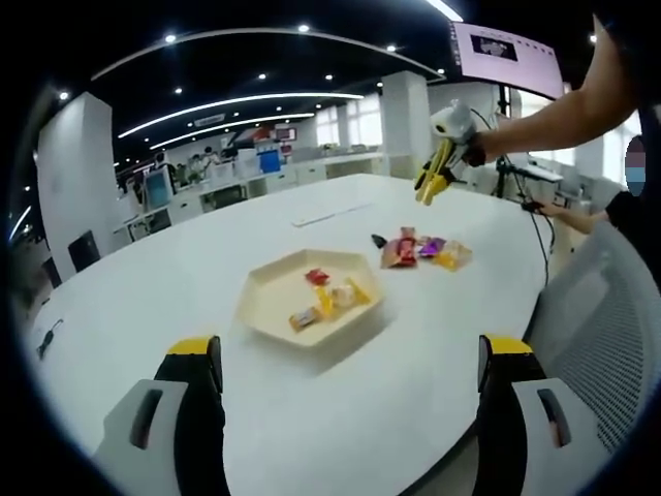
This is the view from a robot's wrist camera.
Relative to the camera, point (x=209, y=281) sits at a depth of thirty-eight centimetres.
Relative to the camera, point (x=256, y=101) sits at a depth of four hundred sixty-six centimetres.
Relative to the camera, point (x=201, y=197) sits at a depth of two hundred three centimetres.
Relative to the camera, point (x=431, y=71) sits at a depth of three hundred thirty-seven centimetres.
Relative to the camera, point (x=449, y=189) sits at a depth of ninety-one centimetres.
